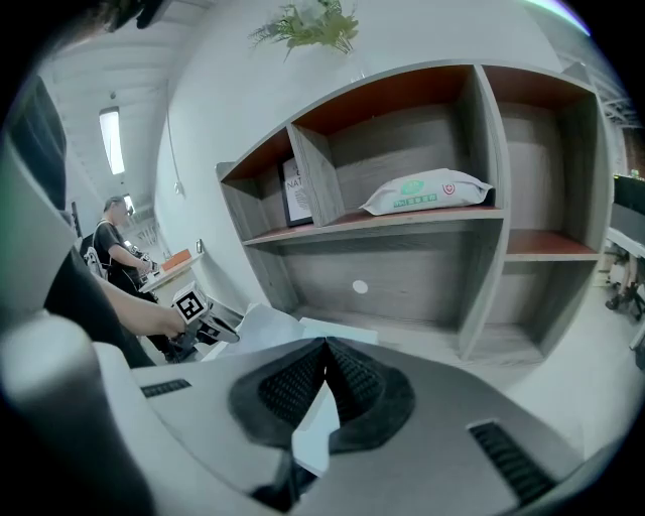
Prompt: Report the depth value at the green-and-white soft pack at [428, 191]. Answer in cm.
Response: 18.9 centimetres

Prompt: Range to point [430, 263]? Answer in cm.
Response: 33.3 centimetres

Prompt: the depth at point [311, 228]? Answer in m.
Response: 0.314 metres

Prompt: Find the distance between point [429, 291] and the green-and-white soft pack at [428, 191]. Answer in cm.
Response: 28.7 centimetres

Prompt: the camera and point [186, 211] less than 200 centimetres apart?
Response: Yes

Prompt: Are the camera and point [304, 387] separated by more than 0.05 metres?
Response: Yes

